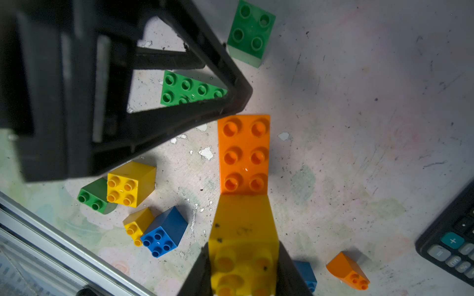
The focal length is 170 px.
Before grasping the orange oblong brick at x=244, y=131, what lateral and vertical alignment move is needed? Roughly is fine.
Answer:
0 inches right / 2 inches up.
